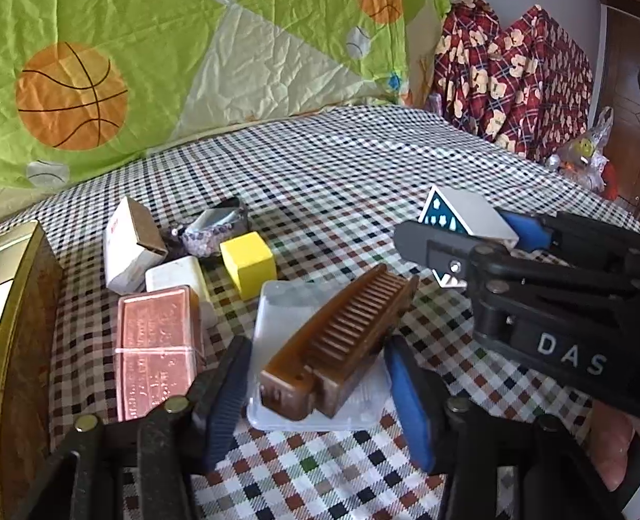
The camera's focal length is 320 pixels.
<question>please estimate depth for point (524, 138)</question>
<answer>approximately 0.660m</answer>
<question>Depth reading at point (453, 49)?</question>
<answer>approximately 0.605m</answer>
<question>Estimate depth: point (222, 169).</question>
<answer>approximately 0.352m</answer>
